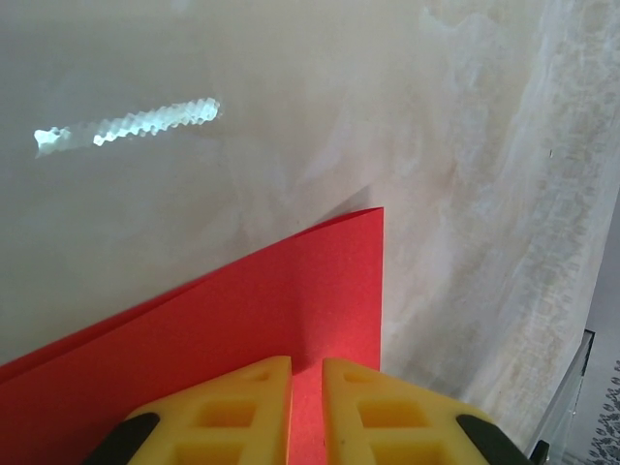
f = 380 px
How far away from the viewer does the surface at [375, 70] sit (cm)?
about 9.0 centimetres
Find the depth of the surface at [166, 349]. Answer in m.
about 0.068 metres
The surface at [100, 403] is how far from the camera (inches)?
about 2.5 inches
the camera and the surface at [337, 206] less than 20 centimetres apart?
yes
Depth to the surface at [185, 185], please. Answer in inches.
about 2.5 inches
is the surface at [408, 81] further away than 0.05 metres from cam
yes
